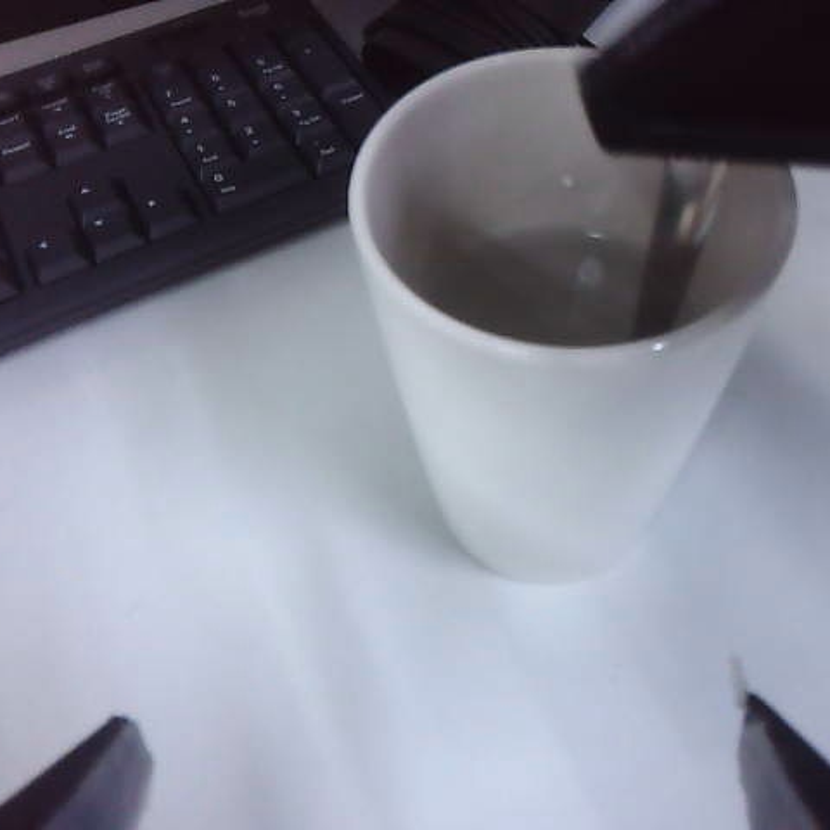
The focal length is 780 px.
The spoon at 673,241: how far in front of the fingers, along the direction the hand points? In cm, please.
Roughly 10.8cm.
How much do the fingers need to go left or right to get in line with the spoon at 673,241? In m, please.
From here, 0.044m to the right.
